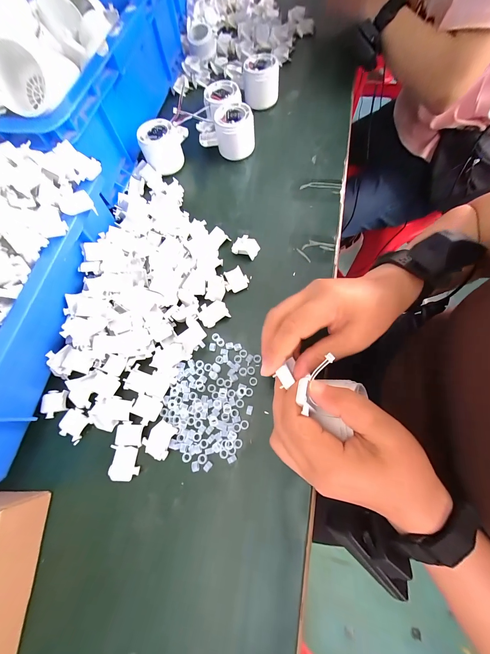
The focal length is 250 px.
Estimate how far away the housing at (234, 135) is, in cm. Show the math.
Opposite edges: (234, 102), (234, 161)
Real size: about 8.9 cm
Size in the image = 161 - 102 = 59 px
Depth = focal length * real size / size in the image = 250 * 8.9 / 59 = 37.7 cm
